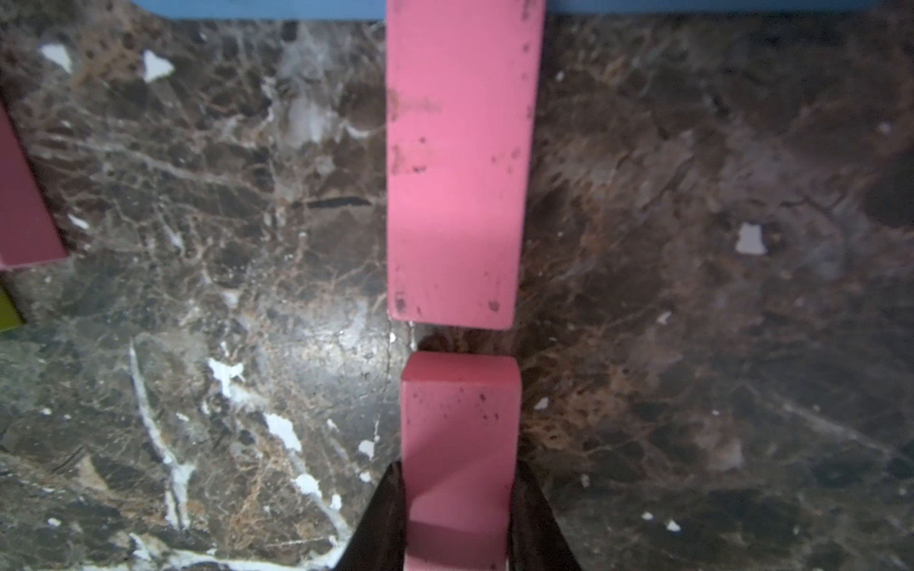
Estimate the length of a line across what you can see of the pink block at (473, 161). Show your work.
Real span ≈ 2.8 cm
Edges: (387, 157), (528, 165)
Span in pixels = sqrt((528 - 387)^2 + (165 - 157)^2) = 141 px
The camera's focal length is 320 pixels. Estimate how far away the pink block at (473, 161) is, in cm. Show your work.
Depth = focal length * real span / span in pixels = 320 * 2.8 / 141 = 6.4 cm
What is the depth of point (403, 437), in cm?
7.8
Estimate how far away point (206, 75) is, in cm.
7.8
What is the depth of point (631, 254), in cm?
7.7
